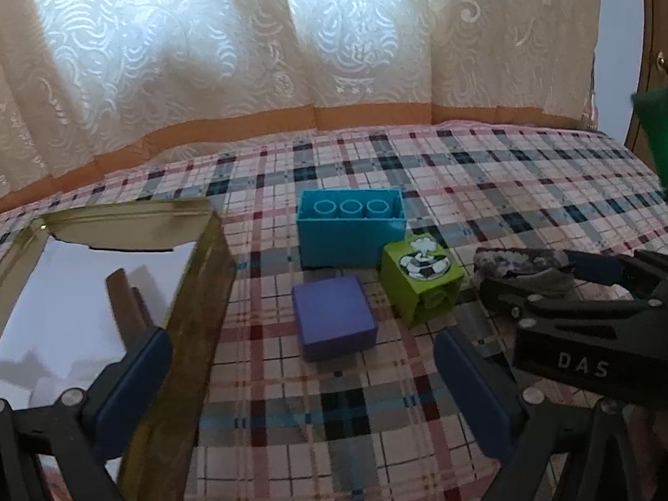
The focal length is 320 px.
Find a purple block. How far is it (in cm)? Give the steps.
Location: (335, 320)
Edges: (297, 325), (370, 309)
Span in the image = sqrt((370 - 297)^2 + (325 - 309)^2) = 75 px
Physical span: about 3.8 cm
Depth = focal length * physical span / span in the image = 320 * 3.8 / 75 = 16.2 cm
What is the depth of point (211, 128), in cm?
34.9
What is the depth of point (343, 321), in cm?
15.3
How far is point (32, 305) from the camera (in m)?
0.185
